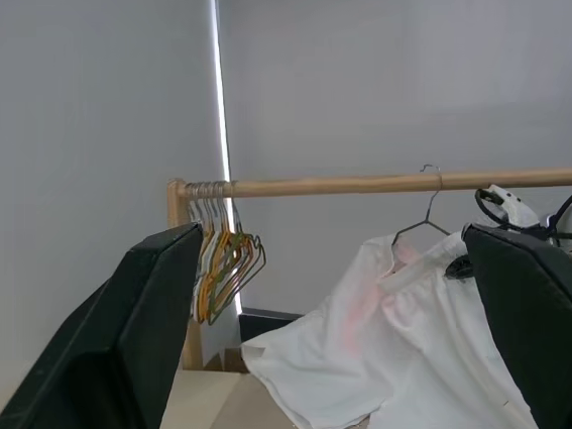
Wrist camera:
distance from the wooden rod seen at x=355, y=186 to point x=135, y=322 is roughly 22.0 in
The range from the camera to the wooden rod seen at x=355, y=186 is 23.8 in.
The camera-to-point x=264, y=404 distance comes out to 23.1 in.
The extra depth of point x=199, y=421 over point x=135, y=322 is 19.2 in.
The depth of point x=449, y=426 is 19.3 in.
